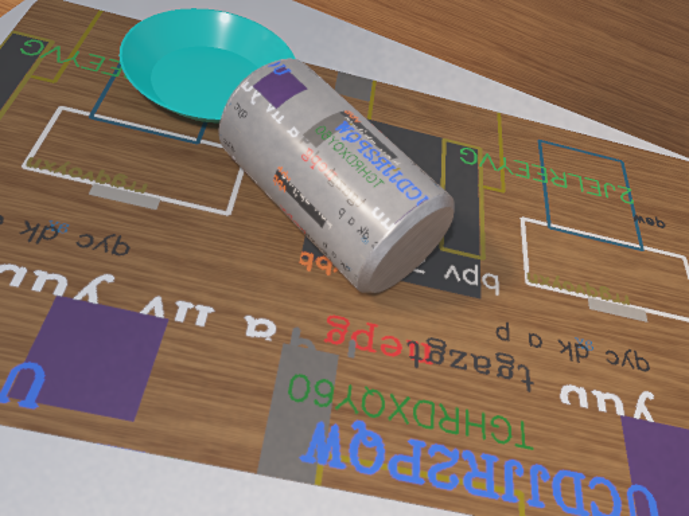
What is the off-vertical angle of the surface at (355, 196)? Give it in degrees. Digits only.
50

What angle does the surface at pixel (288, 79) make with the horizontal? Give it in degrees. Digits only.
5

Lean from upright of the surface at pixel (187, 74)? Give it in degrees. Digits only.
90

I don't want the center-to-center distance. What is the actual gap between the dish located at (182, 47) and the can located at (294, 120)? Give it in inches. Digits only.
0.2

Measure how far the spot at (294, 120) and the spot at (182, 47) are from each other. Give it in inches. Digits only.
6.0

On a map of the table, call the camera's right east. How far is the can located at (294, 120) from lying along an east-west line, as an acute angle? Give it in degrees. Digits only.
48

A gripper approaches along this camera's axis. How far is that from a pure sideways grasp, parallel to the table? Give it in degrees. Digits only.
51

